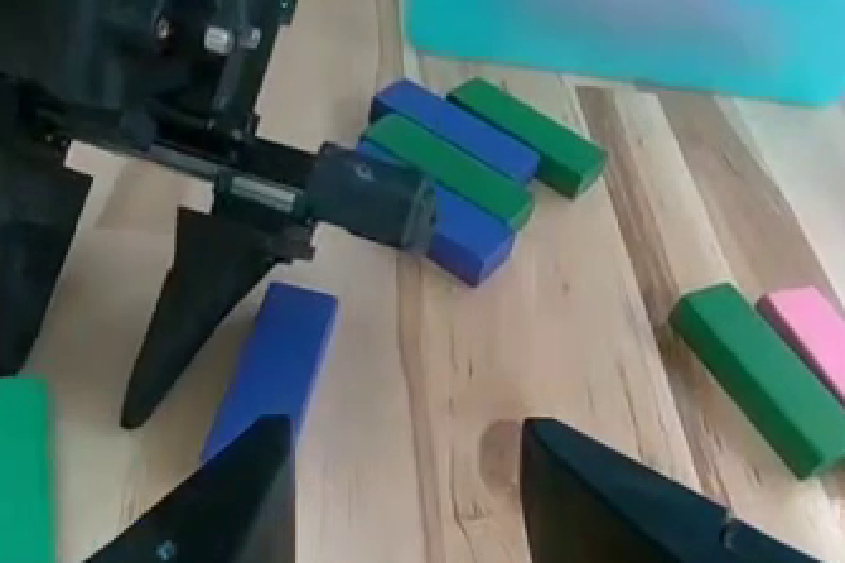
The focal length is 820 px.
Suppose a sheet of paper hides the photo's right half. Would most of the blue block at (281, 357) be hidden?

no

Would a gripper moving from the blue-purple block at (472, 241) to the blue block at (281, 357) need to go leftward in the frame?

yes

To avoid crossing, the arm entering from the image's right edge should take which object, the blue-purple block at (472, 241) or the green block at (765, 374)?

the green block

